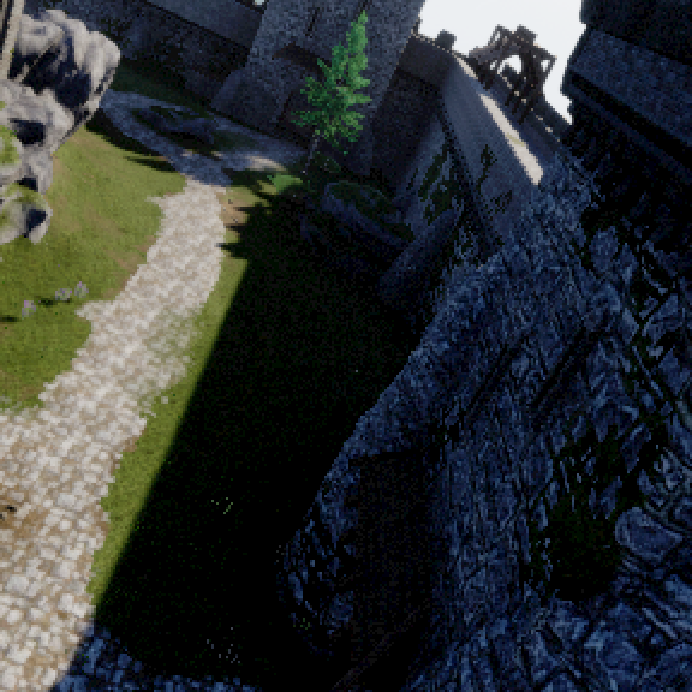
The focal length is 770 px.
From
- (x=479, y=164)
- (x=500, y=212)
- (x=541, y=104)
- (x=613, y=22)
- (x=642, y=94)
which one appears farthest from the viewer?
(x=541, y=104)

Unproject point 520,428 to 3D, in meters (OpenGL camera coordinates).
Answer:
(2.82, -1.31, -12.31)

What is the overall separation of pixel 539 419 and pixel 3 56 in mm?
26300

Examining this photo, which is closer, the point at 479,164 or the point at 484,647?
the point at 484,647

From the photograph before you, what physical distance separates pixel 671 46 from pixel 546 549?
7022 mm

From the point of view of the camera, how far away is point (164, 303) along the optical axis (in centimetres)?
2938

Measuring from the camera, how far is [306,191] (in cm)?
4506

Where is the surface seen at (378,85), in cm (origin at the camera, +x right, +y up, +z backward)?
(243, 1897, -5518)

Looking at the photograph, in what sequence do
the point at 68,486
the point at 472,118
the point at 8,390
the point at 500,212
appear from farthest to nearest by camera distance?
the point at 472,118 → the point at 500,212 → the point at 8,390 → the point at 68,486

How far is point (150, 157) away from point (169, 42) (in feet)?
68.0

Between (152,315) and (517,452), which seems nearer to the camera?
(517,452)

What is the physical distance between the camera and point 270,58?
5474 centimetres

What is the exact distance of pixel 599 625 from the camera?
881 cm

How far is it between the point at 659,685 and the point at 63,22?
33946 mm

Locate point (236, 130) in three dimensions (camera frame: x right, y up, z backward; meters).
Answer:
(-7.46, 14.92, -52.96)

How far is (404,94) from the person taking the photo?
5820cm

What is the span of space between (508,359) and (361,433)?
601 cm

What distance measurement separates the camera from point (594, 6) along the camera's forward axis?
14807mm

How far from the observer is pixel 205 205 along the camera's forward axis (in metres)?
39.6

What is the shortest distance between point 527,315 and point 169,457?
12.4 m

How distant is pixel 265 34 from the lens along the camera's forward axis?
177 feet

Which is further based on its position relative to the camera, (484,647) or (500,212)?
(500,212)

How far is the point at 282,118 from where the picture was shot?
57843 mm
